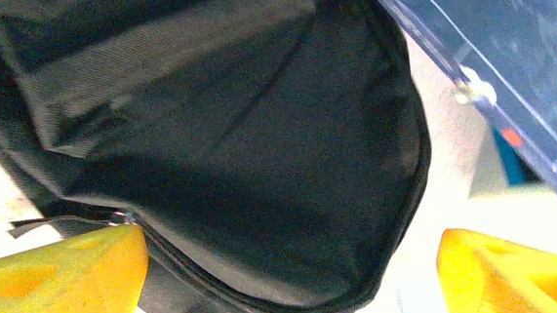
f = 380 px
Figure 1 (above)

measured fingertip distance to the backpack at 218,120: 16.1 cm
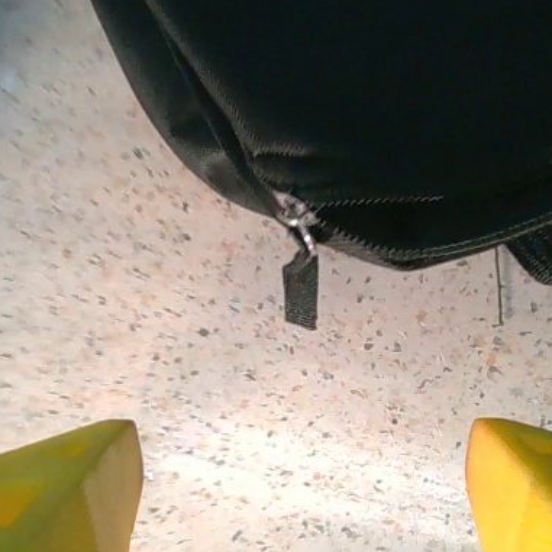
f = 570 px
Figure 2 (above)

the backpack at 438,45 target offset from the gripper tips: 3.3 cm right, 5.3 cm up, 7.8 cm forward
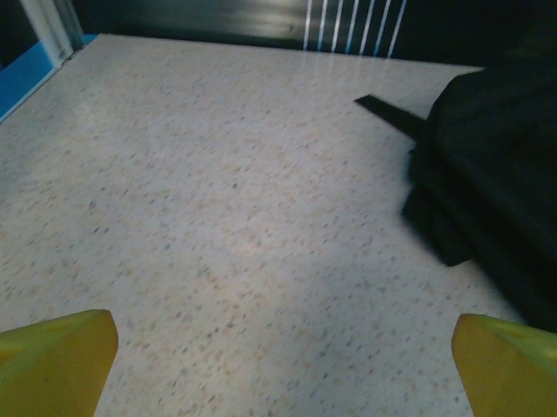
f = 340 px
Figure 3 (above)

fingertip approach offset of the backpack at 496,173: 12.3 cm
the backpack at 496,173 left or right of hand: right
